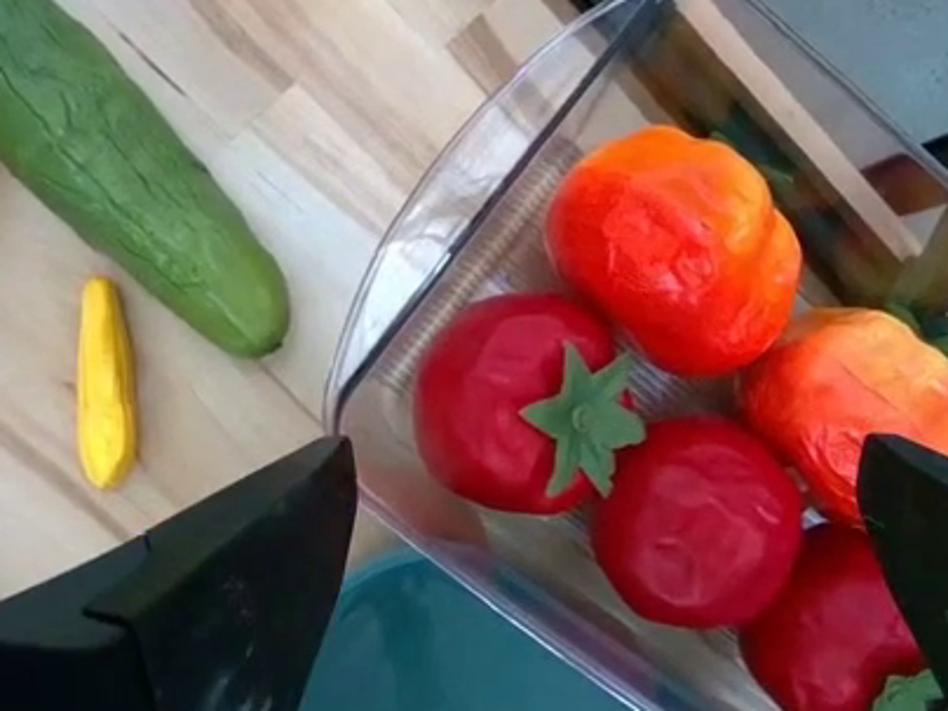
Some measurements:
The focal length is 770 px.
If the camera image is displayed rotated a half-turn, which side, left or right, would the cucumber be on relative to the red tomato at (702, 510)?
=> right
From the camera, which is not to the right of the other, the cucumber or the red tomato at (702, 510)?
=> the cucumber
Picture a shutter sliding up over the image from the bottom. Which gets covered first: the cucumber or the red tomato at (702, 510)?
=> the red tomato
